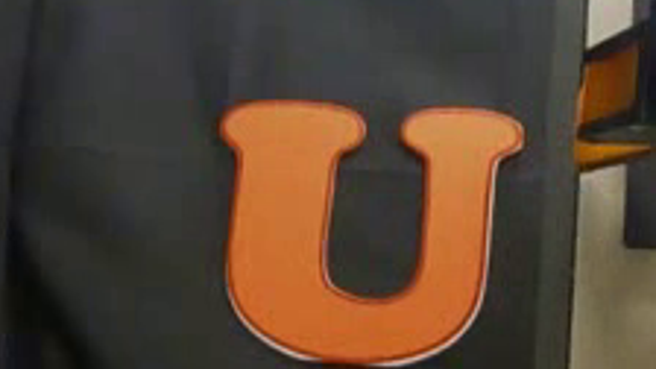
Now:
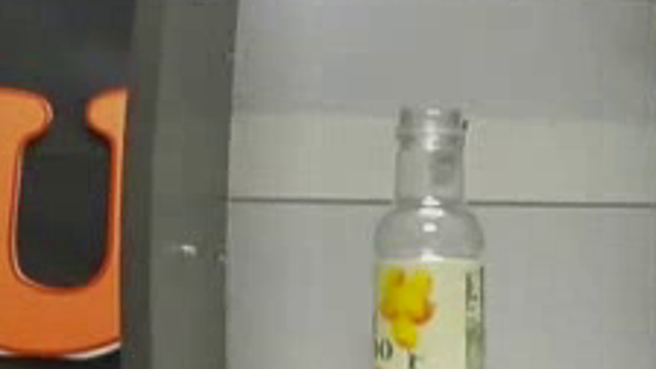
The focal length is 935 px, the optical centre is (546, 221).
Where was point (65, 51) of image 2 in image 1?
[383, 68]
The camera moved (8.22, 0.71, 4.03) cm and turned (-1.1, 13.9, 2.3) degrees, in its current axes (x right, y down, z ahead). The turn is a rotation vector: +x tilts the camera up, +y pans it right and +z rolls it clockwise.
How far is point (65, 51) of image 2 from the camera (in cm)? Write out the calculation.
Match in image 1: (383, 68)
Lens distortion: too large to triangulate
Depth by eye ~ 82.6 cm
